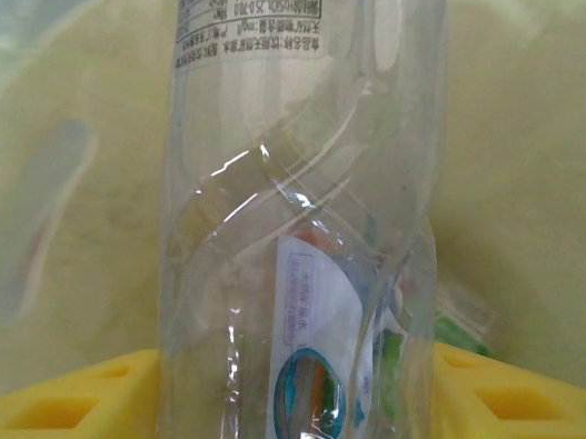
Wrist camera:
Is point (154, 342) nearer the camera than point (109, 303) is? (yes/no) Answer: no
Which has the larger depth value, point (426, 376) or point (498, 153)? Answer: point (498, 153)
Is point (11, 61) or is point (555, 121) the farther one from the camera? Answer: point (555, 121)
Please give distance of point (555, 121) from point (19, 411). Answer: 21 cm
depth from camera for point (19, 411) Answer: 7 cm
